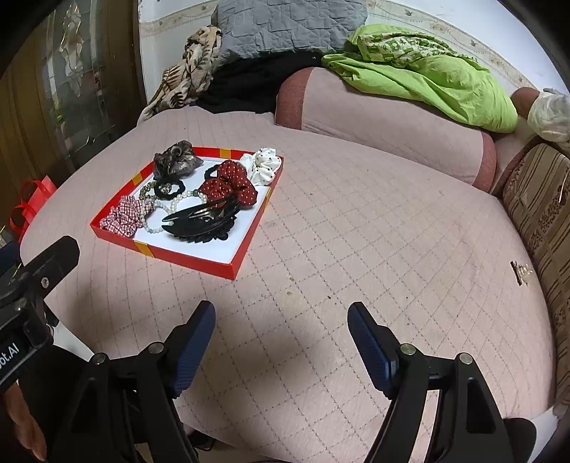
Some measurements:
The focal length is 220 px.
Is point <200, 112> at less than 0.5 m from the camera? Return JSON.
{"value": false}
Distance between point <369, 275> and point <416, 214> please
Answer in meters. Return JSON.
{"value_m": 0.201}
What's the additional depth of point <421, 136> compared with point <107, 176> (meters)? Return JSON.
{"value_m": 0.102}
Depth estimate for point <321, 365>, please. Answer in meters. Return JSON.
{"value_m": 0.190}
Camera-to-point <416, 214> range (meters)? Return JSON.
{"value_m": 0.363}
